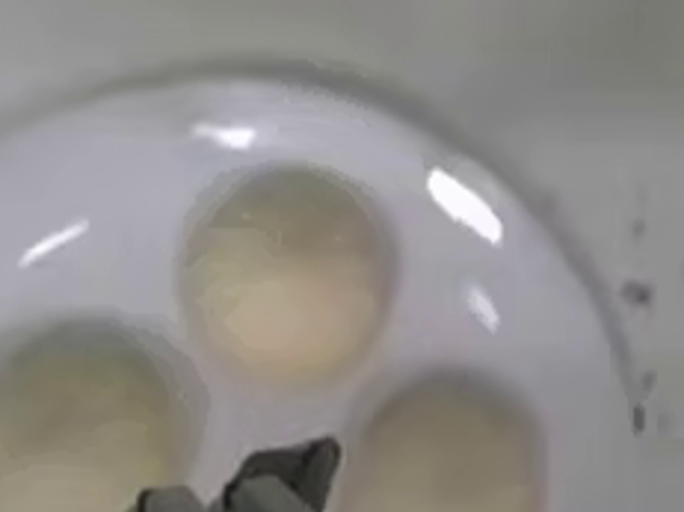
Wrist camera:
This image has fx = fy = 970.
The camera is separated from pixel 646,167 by 16.3 inches.
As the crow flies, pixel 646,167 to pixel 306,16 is 6.3 inches.
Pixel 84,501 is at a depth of 14.7 inches.
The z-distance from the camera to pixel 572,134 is 16.2 inches.
